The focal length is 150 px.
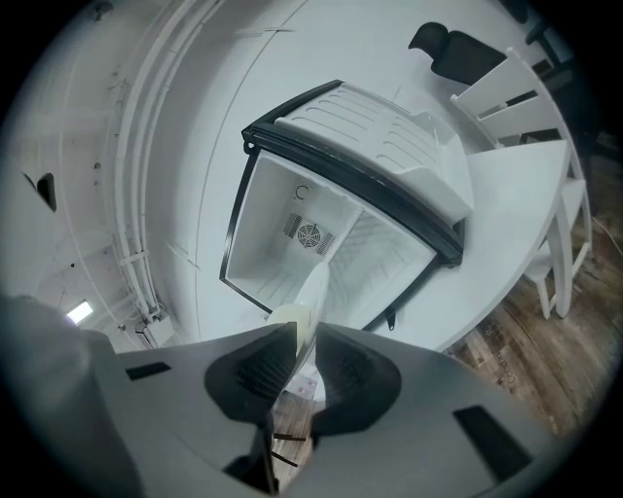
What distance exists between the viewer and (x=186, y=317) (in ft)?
6.936

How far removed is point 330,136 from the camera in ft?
0.677

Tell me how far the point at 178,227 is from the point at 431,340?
208.9 centimetres

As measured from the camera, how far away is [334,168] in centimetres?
21.2

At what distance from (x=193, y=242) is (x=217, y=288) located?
0.574m

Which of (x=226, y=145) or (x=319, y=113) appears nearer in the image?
(x=319, y=113)

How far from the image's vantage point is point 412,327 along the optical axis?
24.9 cm

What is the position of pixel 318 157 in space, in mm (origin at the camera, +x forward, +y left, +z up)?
(208, -18, 145)

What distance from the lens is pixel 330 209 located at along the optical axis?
473mm

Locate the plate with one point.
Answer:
(306, 303)

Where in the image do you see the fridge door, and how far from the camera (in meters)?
(384,146), 0.244 meters

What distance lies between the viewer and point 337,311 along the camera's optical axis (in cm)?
52.8

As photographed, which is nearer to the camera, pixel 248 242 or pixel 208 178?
pixel 248 242

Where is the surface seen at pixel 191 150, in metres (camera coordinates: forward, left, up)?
(0.989, 1.070, 0.915)

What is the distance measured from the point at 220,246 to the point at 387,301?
1.389 m

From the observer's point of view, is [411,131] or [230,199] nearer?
[411,131]

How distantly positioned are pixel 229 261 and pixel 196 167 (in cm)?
128.2

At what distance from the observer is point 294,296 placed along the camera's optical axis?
0.491 metres

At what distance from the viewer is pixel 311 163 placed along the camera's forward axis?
0.223 m
